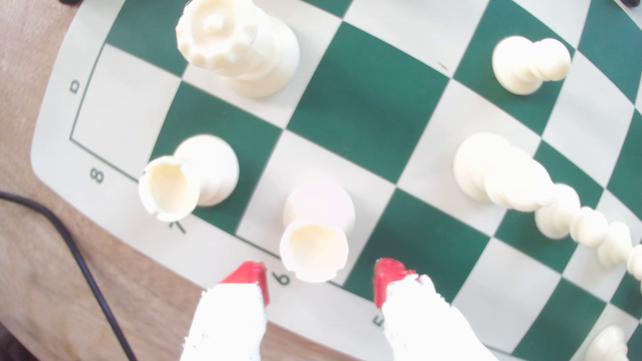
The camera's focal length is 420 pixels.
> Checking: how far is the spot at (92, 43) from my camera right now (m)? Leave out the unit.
0.114
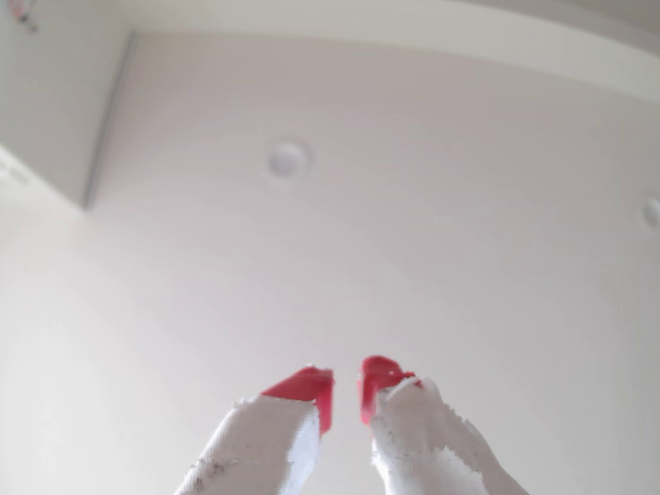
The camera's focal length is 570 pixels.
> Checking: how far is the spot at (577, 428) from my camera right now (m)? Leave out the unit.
1.240
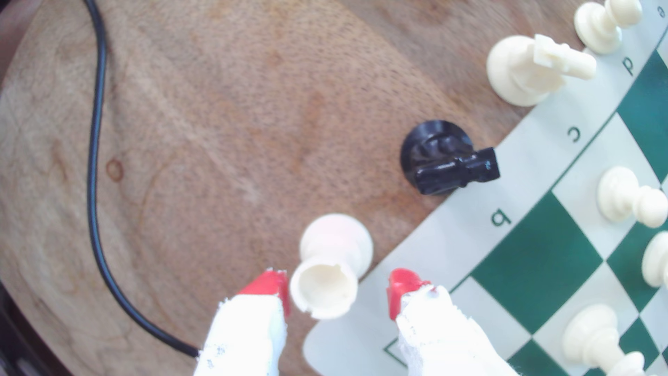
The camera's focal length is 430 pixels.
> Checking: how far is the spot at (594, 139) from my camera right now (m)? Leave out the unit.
0.121
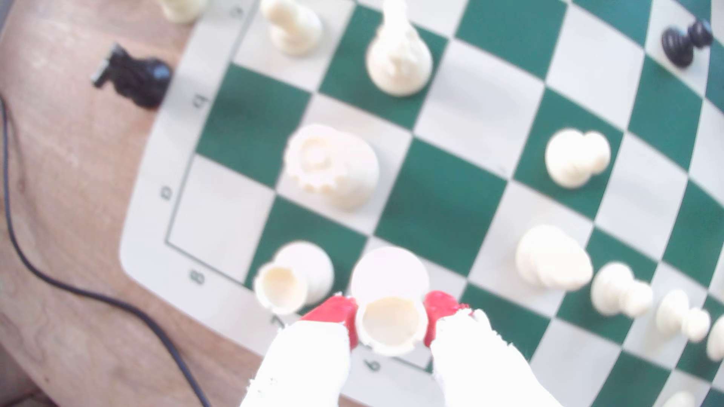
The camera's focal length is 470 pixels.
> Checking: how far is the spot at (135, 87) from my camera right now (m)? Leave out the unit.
0.153
